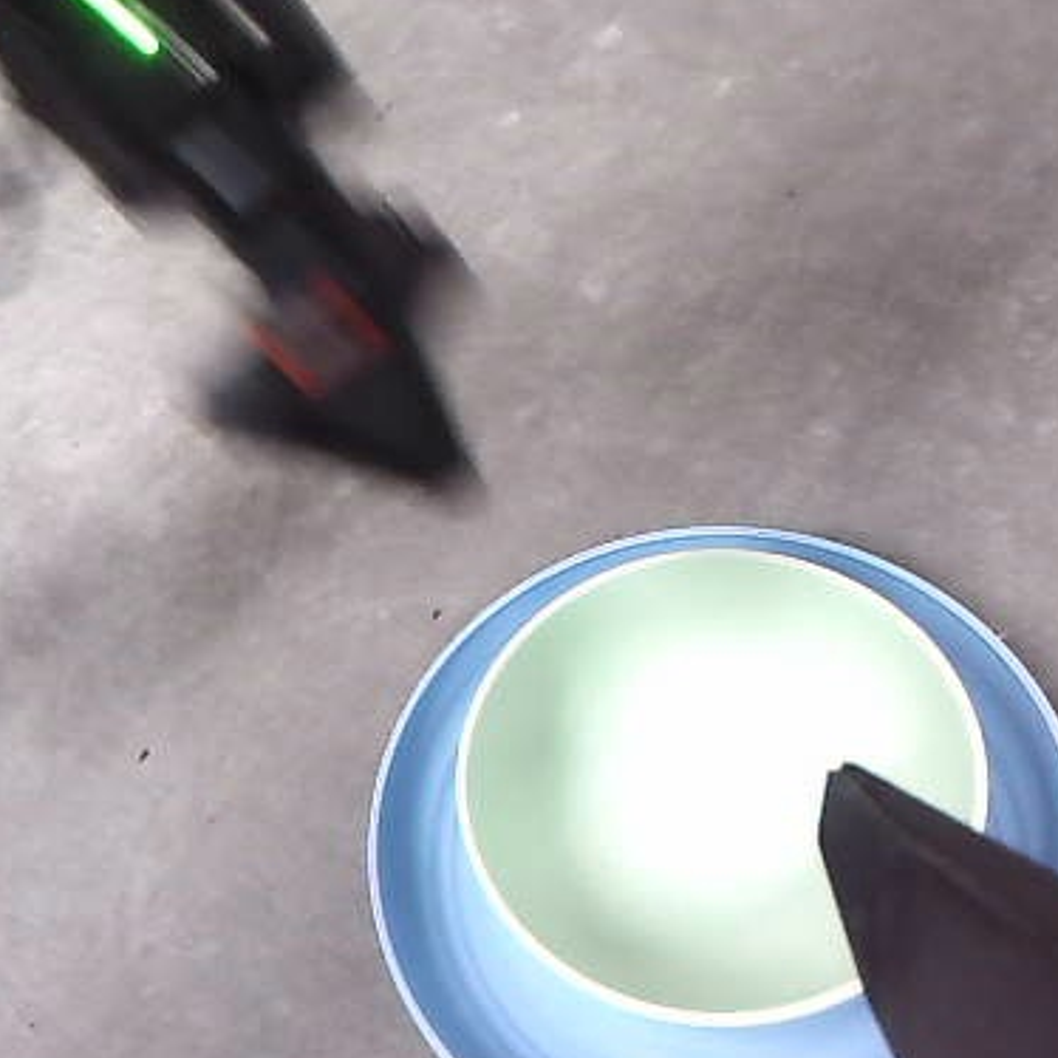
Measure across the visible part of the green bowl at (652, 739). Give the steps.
Physical size ≈ 13.9 cm
Edges: (568, 972), (857, 584)
Size in pixels = √((857 − 568)² + (972 − 584)²) = 484 px
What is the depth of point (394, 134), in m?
0.659
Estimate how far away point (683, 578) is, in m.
0.396
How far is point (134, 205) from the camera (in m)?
0.290
